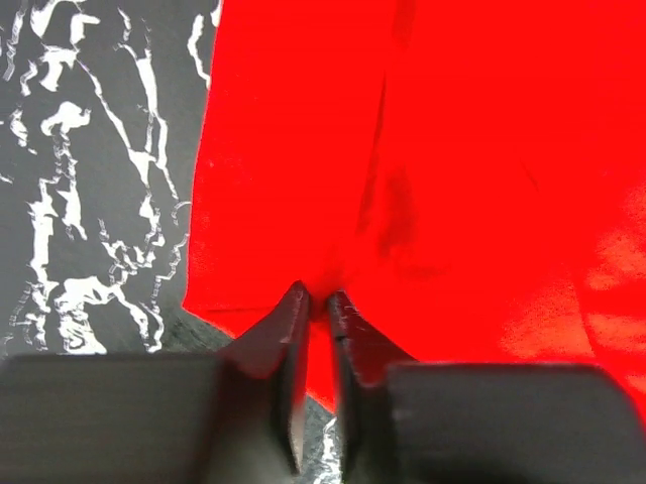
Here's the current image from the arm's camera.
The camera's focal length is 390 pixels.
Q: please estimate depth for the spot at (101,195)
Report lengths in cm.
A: About 16.6 centimetres.
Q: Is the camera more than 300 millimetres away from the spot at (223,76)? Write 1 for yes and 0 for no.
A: 0
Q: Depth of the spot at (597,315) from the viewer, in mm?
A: The camera is 141 millimetres from the spot at (597,315).
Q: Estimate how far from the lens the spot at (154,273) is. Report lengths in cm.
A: Estimated at 17.3 centimetres.
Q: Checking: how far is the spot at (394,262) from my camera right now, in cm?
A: It's 14.6 centimetres away.
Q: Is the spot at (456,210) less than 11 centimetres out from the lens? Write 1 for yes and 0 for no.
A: 0
